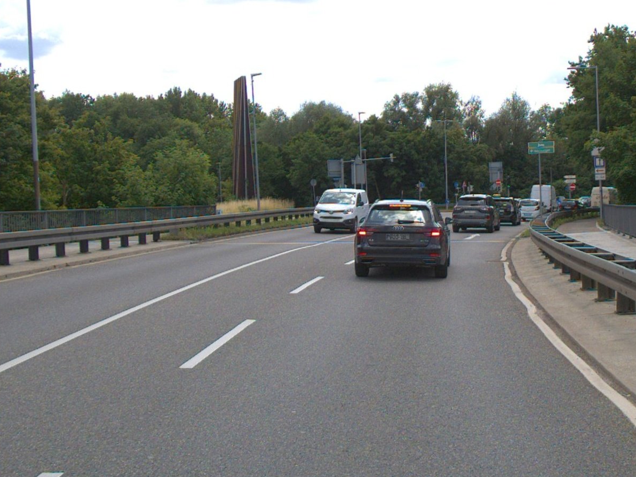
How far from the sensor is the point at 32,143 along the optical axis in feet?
90.7

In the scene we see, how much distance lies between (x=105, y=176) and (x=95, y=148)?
240 centimetres

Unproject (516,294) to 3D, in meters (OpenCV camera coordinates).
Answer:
(3.11, 0.83, 13.40)

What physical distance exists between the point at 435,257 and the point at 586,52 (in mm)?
41356

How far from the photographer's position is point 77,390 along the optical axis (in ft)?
22.9

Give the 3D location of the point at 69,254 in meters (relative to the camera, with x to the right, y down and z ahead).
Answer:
(-6.22, 0.37, 22.14)

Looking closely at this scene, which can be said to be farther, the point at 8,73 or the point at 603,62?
the point at 603,62

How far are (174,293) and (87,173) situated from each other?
27.5 meters

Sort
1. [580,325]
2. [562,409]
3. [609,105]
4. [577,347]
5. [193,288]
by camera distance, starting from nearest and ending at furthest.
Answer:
1. [562,409]
2. [577,347]
3. [580,325]
4. [193,288]
5. [609,105]

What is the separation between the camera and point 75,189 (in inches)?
1519

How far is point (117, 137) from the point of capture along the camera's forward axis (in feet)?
132

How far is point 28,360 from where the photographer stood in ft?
27.2

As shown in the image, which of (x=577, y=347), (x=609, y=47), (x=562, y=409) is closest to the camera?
(x=562, y=409)

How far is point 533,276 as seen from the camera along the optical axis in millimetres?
15653

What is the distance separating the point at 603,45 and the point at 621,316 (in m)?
45.6

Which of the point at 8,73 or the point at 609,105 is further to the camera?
the point at 609,105

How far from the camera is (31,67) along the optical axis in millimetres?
25810

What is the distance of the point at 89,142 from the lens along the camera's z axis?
135 ft

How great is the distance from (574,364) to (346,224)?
1127 inches

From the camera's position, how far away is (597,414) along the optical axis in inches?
242

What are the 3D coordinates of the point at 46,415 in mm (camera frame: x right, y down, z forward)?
(-1883, 1170, 6198)

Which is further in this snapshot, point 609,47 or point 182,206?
point 609,47

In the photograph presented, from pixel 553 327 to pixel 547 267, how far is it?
7.14 m
